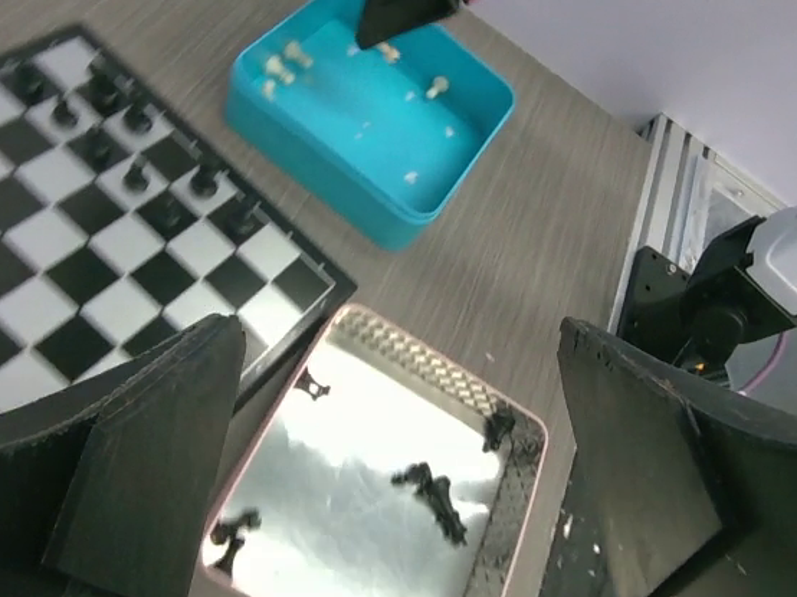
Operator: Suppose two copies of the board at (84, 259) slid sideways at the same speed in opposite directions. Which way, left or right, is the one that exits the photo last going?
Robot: right
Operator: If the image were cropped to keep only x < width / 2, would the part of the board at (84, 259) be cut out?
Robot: no
